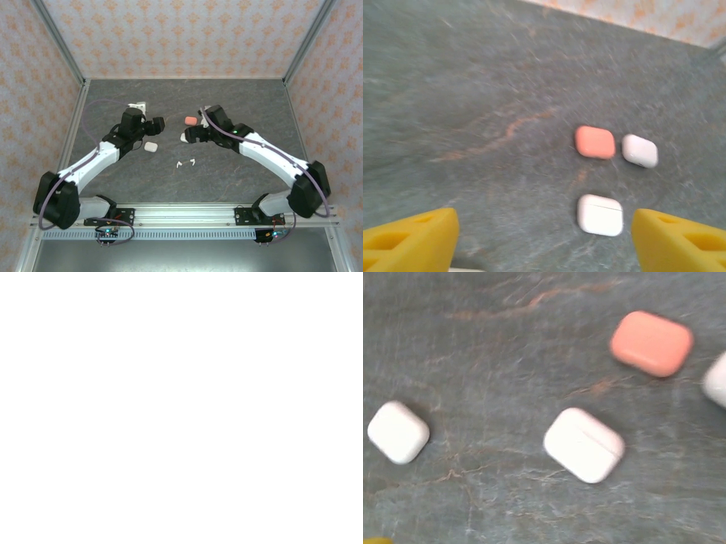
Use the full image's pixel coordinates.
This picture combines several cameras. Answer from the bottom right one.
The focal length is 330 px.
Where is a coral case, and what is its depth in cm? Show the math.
Pixel: (652, 342)
Edge pixels: (617, 328), (685, 358)
Size in pixels = sqrt((685 - 617)^2 + (358 - 328)^2) = 74 px
True size ≈ 6.0 cm
Depth = focal length * true size / size in pixels = 330 * 6.0 / 74 = 26.8 cm
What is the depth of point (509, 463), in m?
0.28
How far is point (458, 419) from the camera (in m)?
0.31
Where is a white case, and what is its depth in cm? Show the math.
Pixel: (585, 443)
Edge pixels: (553, 422), (614, 468)
Size in pixels = sqrt((614 - 553)^2 + (468 - 422)^2) = 76 px
True size ≈ 5.9 cm
Depth = focal length * true size / size in pixels = 330 * 5.9 / 76 = 25.6 cm
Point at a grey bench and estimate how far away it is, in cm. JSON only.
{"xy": [453, 315], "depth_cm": 34.0}
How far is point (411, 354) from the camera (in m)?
0.34
